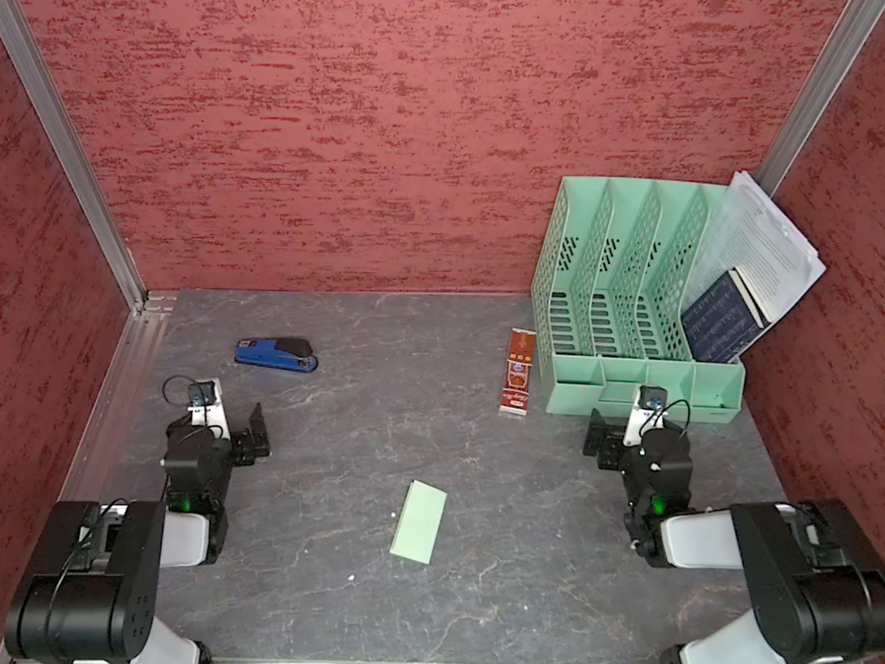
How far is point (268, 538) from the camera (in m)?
0.901
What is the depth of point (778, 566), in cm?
47.7
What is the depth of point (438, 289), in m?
1.264
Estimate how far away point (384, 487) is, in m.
0.956
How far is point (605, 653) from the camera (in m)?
0.811
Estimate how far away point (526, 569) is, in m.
0.884
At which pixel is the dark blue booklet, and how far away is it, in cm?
(720, 321), 101.8 cm
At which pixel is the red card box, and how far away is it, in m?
(515, 389), 1.068 m
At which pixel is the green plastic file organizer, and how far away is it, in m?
(611, 285), 1.221 m
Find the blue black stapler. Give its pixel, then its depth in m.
(273, 352), 1.086 m
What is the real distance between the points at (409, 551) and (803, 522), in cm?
52.1
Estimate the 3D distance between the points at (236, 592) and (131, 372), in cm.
51.8
